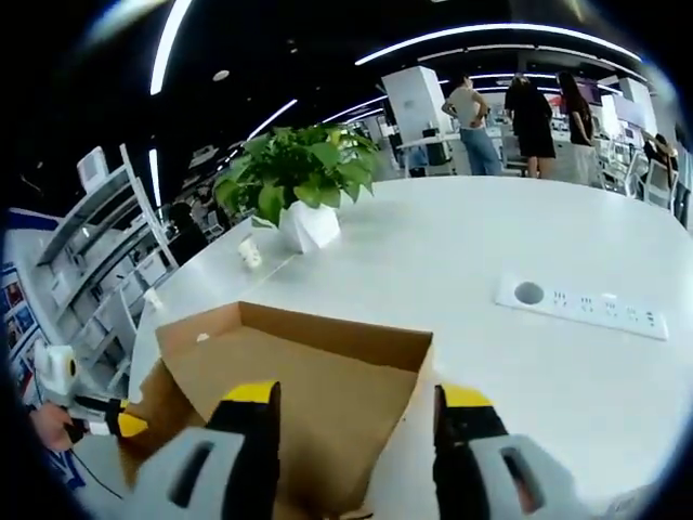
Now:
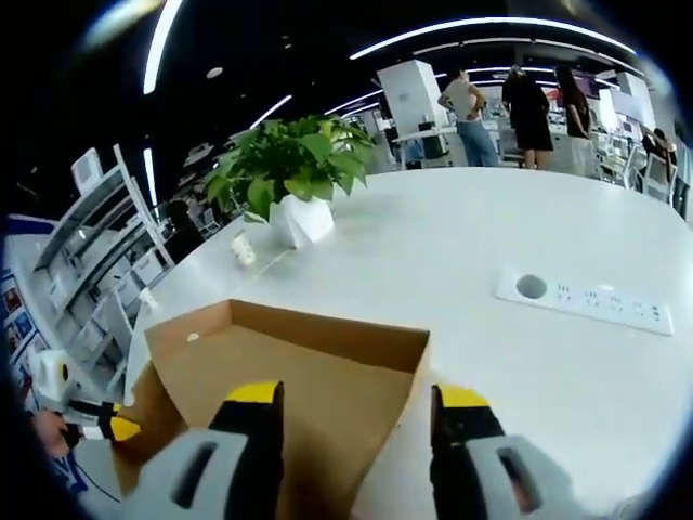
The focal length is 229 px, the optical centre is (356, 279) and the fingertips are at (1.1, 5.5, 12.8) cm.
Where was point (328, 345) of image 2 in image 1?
[336, 345]
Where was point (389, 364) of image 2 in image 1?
[395, 364]
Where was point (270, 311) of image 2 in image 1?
[278, 313]
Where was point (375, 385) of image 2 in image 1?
[381, 384]
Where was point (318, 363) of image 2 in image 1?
[326, 363]
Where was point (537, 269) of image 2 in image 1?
[537, 276]
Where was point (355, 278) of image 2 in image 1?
[364, 282]
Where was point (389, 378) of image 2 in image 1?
[395, 378]
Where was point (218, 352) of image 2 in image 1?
[229, 352]
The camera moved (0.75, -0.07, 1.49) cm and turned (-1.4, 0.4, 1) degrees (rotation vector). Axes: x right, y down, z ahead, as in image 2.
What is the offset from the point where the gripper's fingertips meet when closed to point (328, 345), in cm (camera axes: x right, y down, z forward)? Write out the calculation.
Same point in image 1: (336, 345)
Lens distortion: small
Corrected for the turn = (336, 345) rotated by (1.4, -0.4, -1) degrees = (336, 339)
Parallax in x = 336 - 328 = 8 px, too small to triangulate
Estimated depth ~ 22.6 cm
Right of the camera ~ -2.8 cm
Down from the camera ~ 6.7 cm
From the fingertips = (right, down, depth) - fingertips = (-2.8, 6.7, 22.6) - (1.1, 5.5, 12.8) = (-3.9, 1.2, 9.8) cm
Between the fingers? no
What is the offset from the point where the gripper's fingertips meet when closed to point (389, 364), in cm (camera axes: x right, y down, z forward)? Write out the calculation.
Same point in image 1: (395, 364)
Lens distortion: small
Corrected for the turn = (395, 364) rotated by (1.4, -0.4, -1) degrees = (394, 357)
Parallax in y = 357 - 364 = -7 px, too small to triangulate
Estimated depth ~ 19.5 cm
Right of the camera ~ 3.0 cm
Down from the camera ~ 7.7 cm
From the fingertips = (right, down, depth) - fingertips = (3.0, 7.7, 19.5) - (1.1, 5.5, 12.8) = (1.9, 2.2, 6.7) cm
Between the fingers? no
